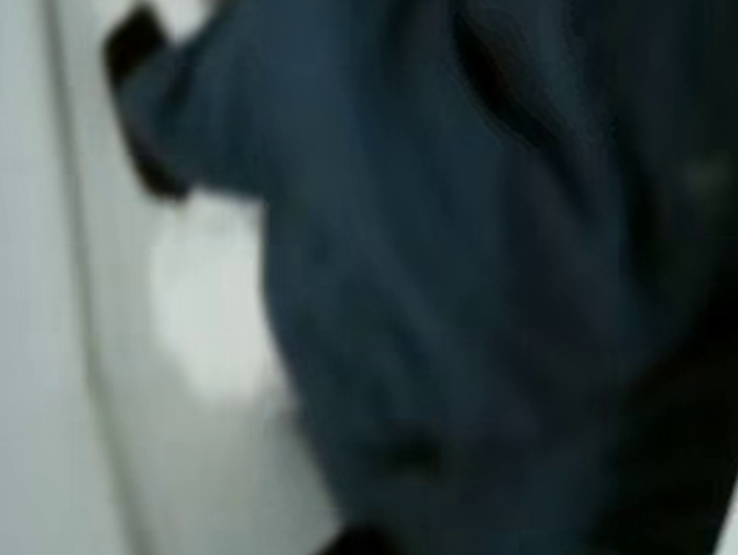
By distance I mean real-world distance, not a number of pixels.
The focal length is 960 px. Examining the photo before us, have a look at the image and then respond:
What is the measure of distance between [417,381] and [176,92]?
0.314m

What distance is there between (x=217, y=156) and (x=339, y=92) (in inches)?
8.97

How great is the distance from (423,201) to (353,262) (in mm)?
90

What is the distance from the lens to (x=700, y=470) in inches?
22.09

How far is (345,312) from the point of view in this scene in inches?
24.95

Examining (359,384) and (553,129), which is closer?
(553,129)

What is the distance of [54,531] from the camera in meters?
1.279

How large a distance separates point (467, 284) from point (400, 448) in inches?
8.38

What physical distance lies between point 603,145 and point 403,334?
21.9 cm

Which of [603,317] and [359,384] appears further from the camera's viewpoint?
[359,384]

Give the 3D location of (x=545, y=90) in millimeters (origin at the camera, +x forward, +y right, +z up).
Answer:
(432, 81, 85)

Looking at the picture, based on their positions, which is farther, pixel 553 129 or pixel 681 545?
pixel 681 545

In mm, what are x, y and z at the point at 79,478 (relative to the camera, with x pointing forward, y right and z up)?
(1333, -376, -257)

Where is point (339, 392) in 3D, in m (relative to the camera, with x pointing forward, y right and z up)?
(0.701, -0.020, -0.080)

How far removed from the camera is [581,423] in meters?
0.560

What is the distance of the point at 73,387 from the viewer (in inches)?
56.63

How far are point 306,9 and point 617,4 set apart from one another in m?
0.211

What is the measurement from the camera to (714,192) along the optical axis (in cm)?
41.7

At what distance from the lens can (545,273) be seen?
49.0 centimetres

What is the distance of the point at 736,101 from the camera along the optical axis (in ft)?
1.273

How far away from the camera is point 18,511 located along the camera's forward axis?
51.10 inches
